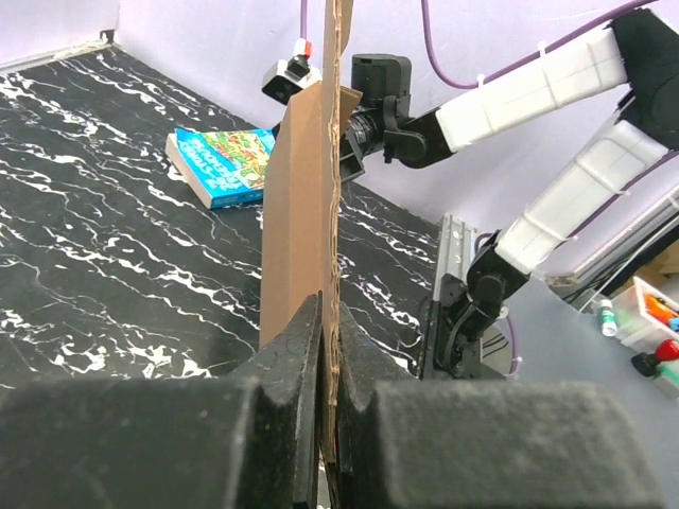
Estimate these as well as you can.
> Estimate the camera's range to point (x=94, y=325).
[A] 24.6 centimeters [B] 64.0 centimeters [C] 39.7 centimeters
[C]
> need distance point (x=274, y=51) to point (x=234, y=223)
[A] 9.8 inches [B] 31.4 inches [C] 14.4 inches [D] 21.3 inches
[C]
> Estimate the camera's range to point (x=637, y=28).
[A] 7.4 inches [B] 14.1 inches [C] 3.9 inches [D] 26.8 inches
[B]
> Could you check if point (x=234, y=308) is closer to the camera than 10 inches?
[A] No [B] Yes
[A]
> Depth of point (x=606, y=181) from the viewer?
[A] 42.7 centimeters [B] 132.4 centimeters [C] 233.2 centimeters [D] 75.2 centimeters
[A]
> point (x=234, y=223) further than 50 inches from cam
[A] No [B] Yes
[A]
